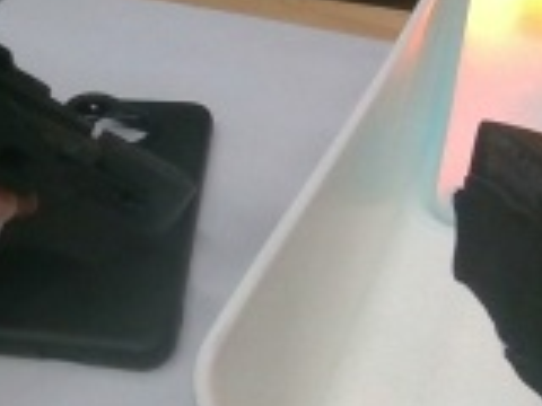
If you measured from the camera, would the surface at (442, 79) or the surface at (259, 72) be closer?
surface at (442, 79)
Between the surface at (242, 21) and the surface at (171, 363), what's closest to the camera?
surface at (171, 363)
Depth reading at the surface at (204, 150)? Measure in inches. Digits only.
13
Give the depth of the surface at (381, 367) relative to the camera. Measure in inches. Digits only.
10
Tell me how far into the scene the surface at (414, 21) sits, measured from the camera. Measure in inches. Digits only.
10
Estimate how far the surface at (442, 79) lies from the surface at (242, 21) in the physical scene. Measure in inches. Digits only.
8
